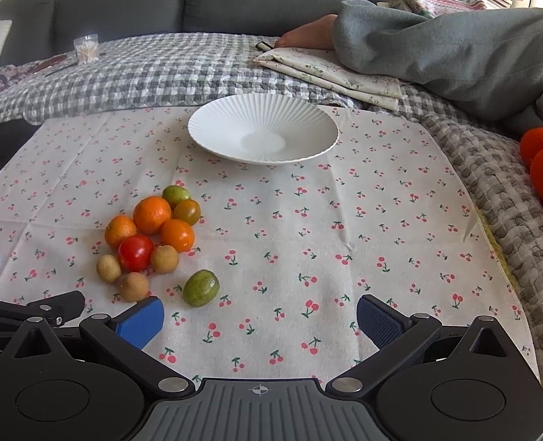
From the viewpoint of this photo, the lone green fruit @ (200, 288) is 24.4 centimetres away.
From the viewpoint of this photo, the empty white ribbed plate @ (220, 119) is 44.9 centimetres away.
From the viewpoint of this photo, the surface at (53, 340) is 6.2 centimetres away.
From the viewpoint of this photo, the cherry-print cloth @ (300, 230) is 32.4 centimetres away.
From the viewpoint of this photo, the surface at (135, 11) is 80.6 centimetres away.
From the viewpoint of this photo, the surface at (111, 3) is 78.2 centimetres away.
